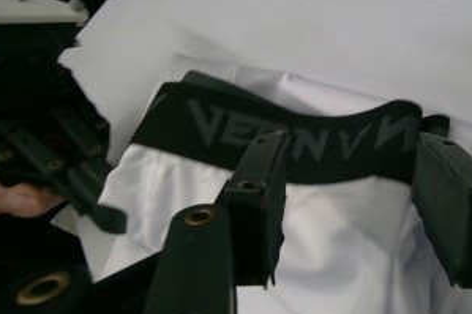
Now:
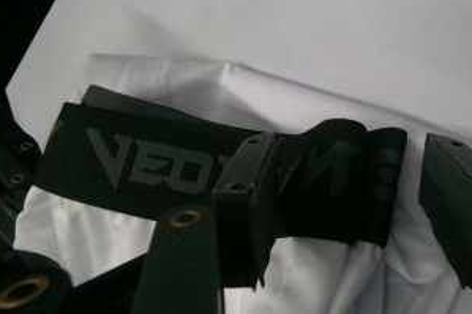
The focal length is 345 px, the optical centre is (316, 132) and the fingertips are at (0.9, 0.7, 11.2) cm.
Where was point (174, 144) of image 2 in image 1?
[259, 116]
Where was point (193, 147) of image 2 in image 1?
[274, 119]
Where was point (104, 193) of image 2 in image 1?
[199, 150]
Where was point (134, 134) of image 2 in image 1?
[227, 107]
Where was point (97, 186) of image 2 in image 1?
[192, 145]
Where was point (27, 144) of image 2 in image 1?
[102, 123]
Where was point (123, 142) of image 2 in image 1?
[218, 112]
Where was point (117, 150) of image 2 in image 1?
[212, 118]
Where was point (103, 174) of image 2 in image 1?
[199, 135]
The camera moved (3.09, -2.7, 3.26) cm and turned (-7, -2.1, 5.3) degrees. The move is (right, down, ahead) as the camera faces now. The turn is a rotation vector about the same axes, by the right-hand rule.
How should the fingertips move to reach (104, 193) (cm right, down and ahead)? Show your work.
Same point in image 1: (199, 150)
Lens distortion: small
Corrected for the turn = (199, 150) rotated by (7, 2.1, -5.3) degrees = (213, 118)
Parallax in x = 213 - 104 = 109 px
Pixels from centre = 213 - 316 = -103 px
Depth = (focal length · move right - pixels from centre · move ahead) / parallax = (345 · 3.09 - (-103) · 3.26) / 109 = (1066.05 - (-335.78)) / 109 = 1401.83 / 109 = 12.9 cm
Right of the camera = (x - centre x) · depth / focal length = (104 - 316) · 12.9 / 345 = -7.9 cm
Down from the camera = (y - centre y) · depth / focal length = (193 - 132) · 12.9 / 345 = 2.3 cm
Offset = (right, down, depth) - fingertips = (-7.9, 2.3, 12.9) - (0.9, 0.7, 11.2) = (-8.8, 1.6, 1.7) cm
Would the fingertips close on that exact spot? no
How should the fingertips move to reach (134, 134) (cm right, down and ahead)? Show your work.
Same point in image 1: (227, 107)
Lens distortion: small
Corrected for the turn = (227, 107) rotated by (7, 2.1, -5.3) degrees = (235, 72)
Parallax in x = 235 - 134 = 101 px
Pixels from centre = 235 - 316 = -81 px
Depth = (focal length · move right - pixels from centre · move ahead) / parallax = (345 · 3.09 - (-81) · 3.26) / 101 = (1066.05 - (-264.06)) / 101 = 1330.11 / 101 = 13.2 cm
Right of the camera = (x - centre x) · depth / focal length = (134 - 316) · 13.2 / 345 = -7.0 cm
Down from the camera = (y - centre y) · depth / focal length = (134 - 132) · 13.2 / 345 = 0.1 cm
Offset = (right, down, depth) - fingertips = (-7.0, 0.1, 13.2) - (0.9, 0.7, 11.2) = (-7.9, -0.6, 2.0) cm
Would the fingertips close on that exact spot? no
